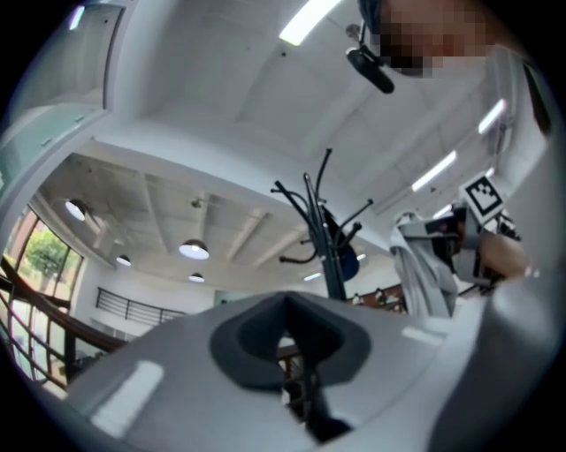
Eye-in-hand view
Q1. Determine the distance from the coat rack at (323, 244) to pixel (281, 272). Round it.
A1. Close to 527 centimeters.

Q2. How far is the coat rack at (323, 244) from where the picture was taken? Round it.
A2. 30 centimeters.

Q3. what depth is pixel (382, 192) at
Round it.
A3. 241 centimeters or so.

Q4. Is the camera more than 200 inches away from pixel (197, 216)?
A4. No.

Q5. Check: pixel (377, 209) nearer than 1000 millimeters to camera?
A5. No.

